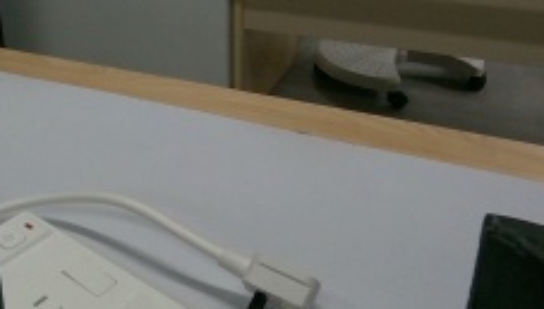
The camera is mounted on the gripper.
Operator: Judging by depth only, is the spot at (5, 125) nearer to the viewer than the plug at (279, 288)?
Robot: No.
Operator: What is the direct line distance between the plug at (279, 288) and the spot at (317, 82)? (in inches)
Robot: 69.5 in.
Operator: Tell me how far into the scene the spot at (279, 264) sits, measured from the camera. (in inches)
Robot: 10.0 in.
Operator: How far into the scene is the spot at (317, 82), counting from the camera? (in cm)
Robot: 197.7 cm.
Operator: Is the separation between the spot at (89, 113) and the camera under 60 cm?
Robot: Yes.
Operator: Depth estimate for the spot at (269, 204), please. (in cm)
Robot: 35.7 cm.
